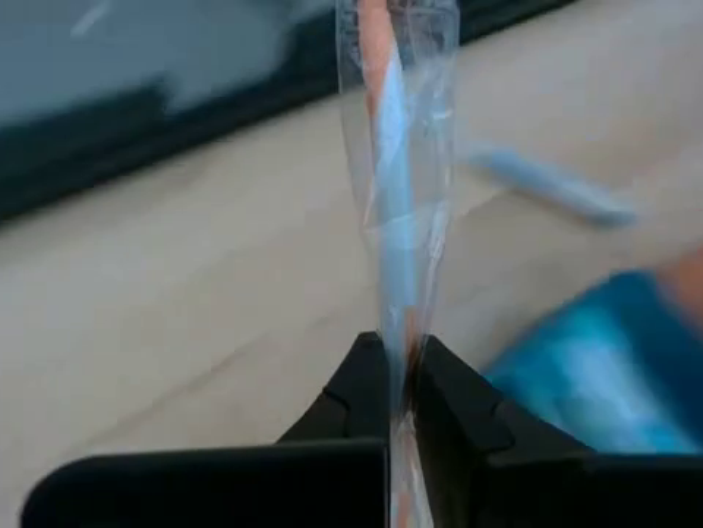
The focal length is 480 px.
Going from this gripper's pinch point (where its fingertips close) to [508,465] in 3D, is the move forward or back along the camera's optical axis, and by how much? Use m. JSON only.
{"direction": "back", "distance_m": 0.058}

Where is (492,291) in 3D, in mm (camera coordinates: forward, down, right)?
(296, 17, 89)

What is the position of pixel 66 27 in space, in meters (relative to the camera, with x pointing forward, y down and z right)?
(0.291, -0.145, -0.175)

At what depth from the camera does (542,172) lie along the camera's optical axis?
13.11 inches

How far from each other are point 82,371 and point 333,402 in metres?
0.200

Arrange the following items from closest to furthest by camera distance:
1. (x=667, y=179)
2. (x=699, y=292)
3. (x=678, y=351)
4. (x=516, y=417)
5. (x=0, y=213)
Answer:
1. (x=516, y=417)
2. (x=0, y=213)
3. (x=678, y=351)
4. (x=699, y=292)
5. (x=667, y=179)

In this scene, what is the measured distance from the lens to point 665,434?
229 mm

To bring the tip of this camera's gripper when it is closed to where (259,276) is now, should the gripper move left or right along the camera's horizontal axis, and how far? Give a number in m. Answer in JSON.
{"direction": "left", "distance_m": 0.061}

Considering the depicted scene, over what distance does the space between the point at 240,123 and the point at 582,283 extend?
0.794 ft

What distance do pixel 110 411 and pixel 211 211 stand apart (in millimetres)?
114

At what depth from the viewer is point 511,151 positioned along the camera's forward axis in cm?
33.6

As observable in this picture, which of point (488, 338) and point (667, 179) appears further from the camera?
point (667, 179)

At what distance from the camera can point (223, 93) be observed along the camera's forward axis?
0.907 ft

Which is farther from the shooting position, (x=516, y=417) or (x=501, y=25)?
(x=501, y=25)

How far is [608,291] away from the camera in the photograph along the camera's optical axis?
249 mm

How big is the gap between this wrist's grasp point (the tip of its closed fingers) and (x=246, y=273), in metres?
0.167

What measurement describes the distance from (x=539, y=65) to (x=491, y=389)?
366mm

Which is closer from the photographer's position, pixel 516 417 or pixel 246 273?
pixel 516 417

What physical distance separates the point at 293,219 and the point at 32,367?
0.149 m

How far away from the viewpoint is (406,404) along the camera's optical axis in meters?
0.090

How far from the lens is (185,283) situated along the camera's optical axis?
25.1 centimetres

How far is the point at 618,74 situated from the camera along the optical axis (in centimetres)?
39.3

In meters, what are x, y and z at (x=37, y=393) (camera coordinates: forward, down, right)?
(0.218, 0.060, -0.145)

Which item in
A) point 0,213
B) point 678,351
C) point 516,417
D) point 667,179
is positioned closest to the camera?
point 516,417

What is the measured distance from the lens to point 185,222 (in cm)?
26.1

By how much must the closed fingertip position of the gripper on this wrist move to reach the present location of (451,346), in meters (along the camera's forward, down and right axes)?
(0.168, 0.028, 0.048)

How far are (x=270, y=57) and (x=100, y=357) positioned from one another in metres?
0.212
